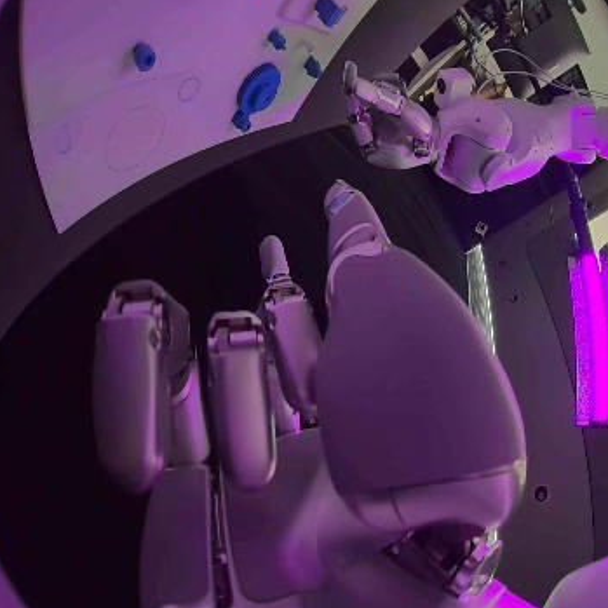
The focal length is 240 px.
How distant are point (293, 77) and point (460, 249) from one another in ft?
9.368

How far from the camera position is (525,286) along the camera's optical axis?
1387 mm

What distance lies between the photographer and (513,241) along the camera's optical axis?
1769 millimetres

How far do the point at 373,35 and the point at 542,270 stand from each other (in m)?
2.097

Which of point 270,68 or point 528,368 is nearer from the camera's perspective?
point 270,68

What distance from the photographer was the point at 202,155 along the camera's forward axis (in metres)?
0.288

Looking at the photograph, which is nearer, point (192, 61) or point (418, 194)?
point (192, 61)

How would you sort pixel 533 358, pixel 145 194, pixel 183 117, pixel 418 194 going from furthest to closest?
pixel 418 194
pixel 533 358
pixel 145 194
pixel 183 117

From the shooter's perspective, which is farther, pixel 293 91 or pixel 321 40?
pixel 293 91

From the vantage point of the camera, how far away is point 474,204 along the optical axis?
2100mm

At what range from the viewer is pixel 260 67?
0.696ft

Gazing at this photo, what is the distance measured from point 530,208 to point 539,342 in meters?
1.566

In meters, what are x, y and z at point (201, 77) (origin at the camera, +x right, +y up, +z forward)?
(-0.102, 0.165, 0.170)

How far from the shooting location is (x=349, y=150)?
1.413 meters

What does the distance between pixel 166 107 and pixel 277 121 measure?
23.7 cm

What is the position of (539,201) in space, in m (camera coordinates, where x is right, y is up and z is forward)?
(2.567, 0.898, 1.645)

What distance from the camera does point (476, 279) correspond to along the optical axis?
1.980m

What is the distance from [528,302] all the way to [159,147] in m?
2.182

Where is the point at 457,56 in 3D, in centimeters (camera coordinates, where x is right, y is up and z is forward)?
(95.4, 130.4, 97.3)

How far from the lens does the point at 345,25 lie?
227 millimetres

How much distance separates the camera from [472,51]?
2.719ft

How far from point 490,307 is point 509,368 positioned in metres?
0.599

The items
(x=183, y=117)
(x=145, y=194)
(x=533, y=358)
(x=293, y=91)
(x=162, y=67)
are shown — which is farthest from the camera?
(x=533, y=358)
